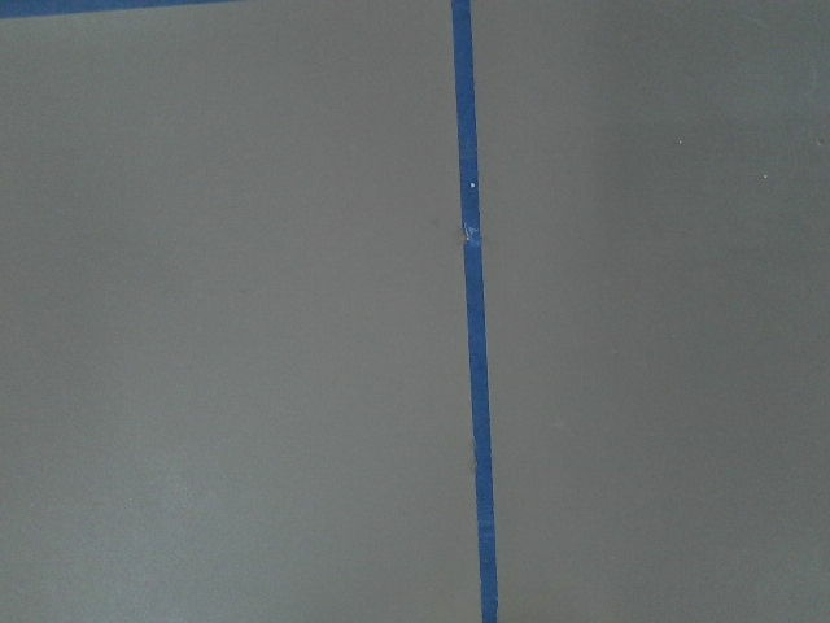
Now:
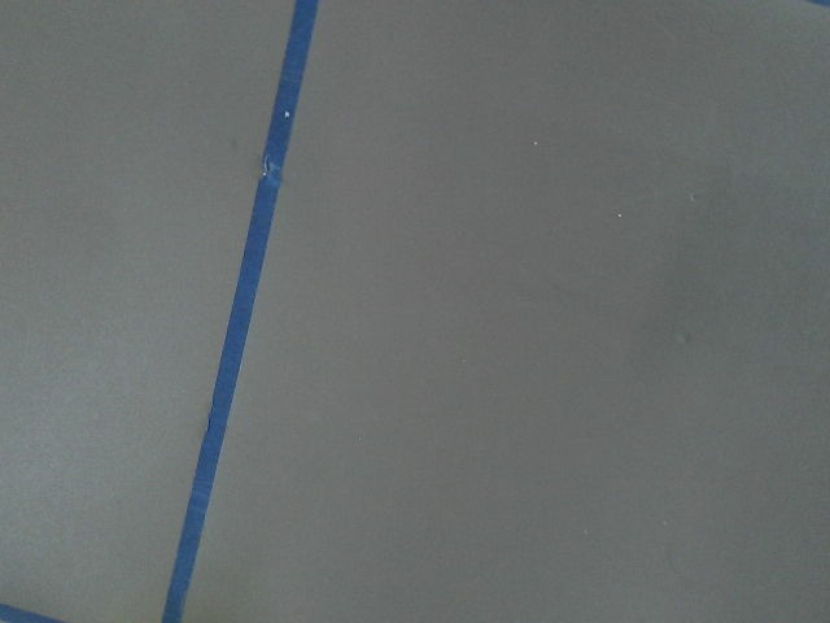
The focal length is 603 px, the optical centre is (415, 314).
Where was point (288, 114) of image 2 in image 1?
[473, 185]
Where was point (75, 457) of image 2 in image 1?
[371, 525]
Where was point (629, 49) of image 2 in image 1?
[733, 44]
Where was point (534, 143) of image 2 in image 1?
[680, 142]
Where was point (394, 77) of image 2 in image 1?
[551, 127]
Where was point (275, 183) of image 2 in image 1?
[477, 243]
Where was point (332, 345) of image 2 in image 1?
[561, 360]
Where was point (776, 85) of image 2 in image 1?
out of view
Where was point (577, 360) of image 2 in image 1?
[768, 305]
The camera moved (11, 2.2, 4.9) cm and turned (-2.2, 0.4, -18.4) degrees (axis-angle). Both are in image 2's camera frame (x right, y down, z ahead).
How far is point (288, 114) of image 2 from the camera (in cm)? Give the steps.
In image 1: (473, 185)
Lens distortion: small
Without the rotation = (473, 185) rotated by (2.2, -0.4, 18.4) degrees = (511, 186)
Parallax in x = 511 - 288 = 223 px
Pixels from centre = 511 - 415 = 96 px
Depth = (focal length · move right - pixels from centre · move ahead) / parallax = (603 · 11 - 96 · 4.9) / 223 = (6633 - 470.4) / 223 = 6162.6 / 223 = 27.6 cm
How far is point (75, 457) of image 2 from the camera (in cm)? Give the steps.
In image 1: (371, 525)
Lens distortion: small
Without the rotation = (371, 525) rotated by (2.2, -0.4, 18.4) degrees = (307, 475)
Parallax in x = 307 - 75 = 232 px
Pixels from centre = 307 - 415 = -108 px
Depth = (focal length · move right - pixels from centre · move ahead) / parallax = (603 · 11 - (-108) · 4.9) / 232 = (6633 - (-529.2)) / 232 = 7162.2 / 232 = 30.9 cm
